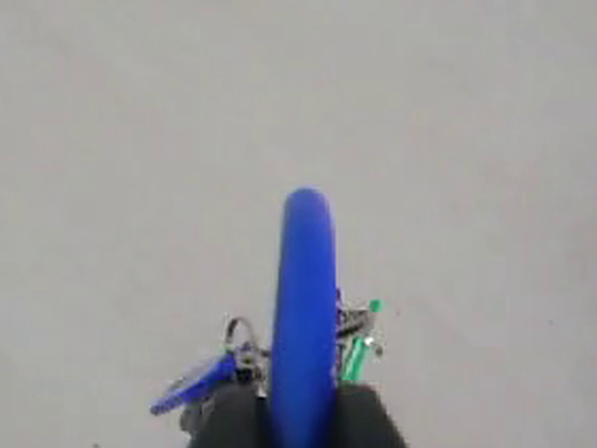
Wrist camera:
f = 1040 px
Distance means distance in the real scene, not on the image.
**Question:** If I drew a straight line from the spot at pixel <264, 141> to the spot at pixel <302, 85>, how long would it be?
**Answer:** Around 3.1 centimeters

**Question:** Could you tell me how far apart the spot at pixel <551, 353> and the spot at pixel <60, 147> really are?
**Answer:** Around 20.7 centimeters

**Question:** How far away from the viewer does the spot at pixel <542, 415> sit?
**Answer:** Around 37.0 centimeters

